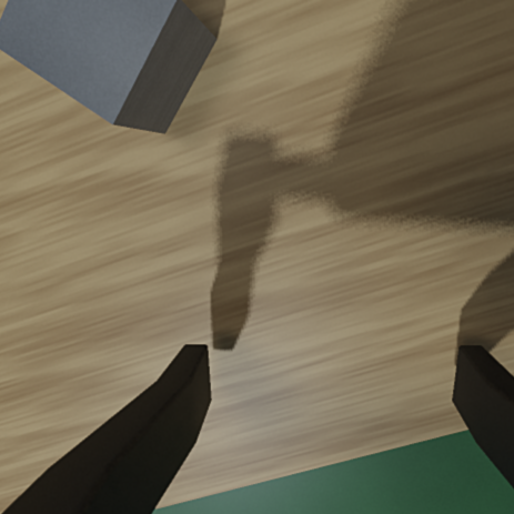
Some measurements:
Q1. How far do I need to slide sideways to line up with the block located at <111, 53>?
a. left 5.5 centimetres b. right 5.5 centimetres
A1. a

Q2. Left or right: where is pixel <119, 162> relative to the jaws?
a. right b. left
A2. b

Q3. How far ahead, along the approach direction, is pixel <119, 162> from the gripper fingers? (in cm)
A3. 2.3 centimetres

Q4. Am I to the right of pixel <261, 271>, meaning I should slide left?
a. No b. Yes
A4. b

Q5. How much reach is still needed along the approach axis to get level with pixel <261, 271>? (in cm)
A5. 1.8 centimetres

